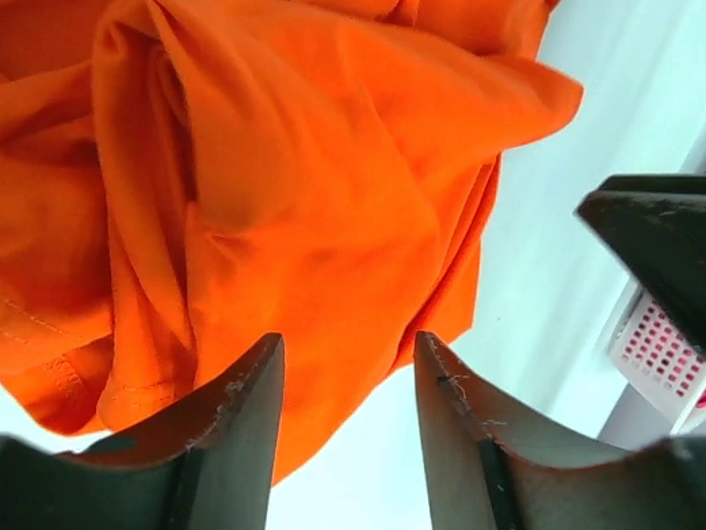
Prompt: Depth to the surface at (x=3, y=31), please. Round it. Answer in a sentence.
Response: It's about 14 cm away.

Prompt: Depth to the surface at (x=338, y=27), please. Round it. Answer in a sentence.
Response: It's about 16 cm away.

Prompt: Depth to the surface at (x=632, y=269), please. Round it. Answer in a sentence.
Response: It's about 23 cm away.

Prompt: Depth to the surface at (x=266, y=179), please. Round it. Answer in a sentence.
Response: It's about 15 cm away.

